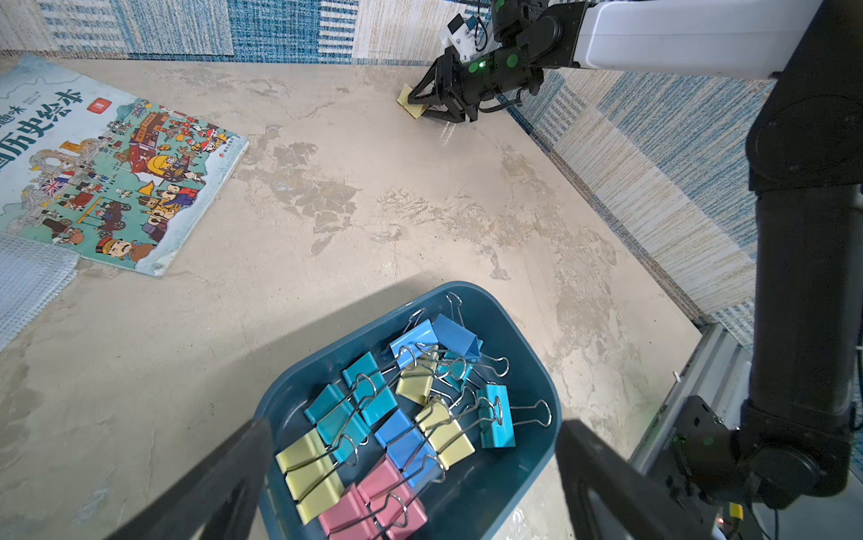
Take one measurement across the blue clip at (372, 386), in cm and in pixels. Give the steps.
Actual size ≈ 2.9 cm
Endpoints: (354, 397), (384, 380)
Size in the image = √((384 − 354)² + (397 − 380)²) = 34 px
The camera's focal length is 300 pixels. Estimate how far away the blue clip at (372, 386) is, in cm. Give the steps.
Distance from the camera = focal length × actual size / size in the image = 300 × 2.9 / 34 = 25.6 cm
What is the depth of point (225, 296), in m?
0.284
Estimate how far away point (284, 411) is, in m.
0.243
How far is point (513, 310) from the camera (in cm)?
39.8
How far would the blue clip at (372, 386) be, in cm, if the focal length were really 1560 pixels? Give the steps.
Distance from the camera = focal length × actual size / size in the image = 1560 × 2.9 / 34 = 133.1 cm
